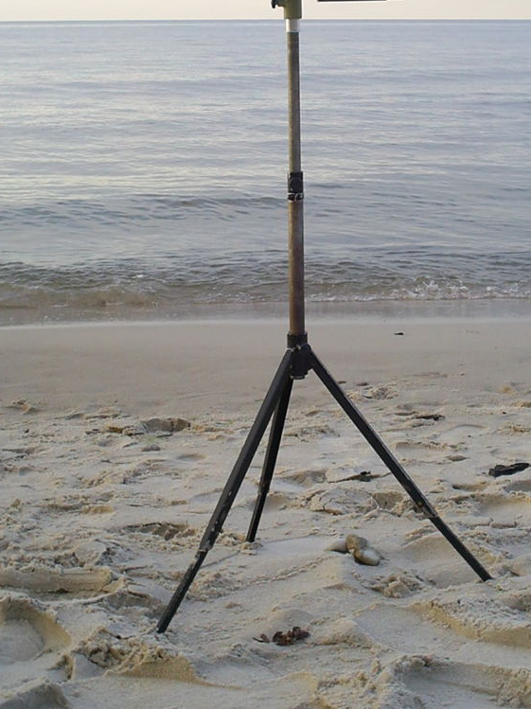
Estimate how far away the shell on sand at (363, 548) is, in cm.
296.3
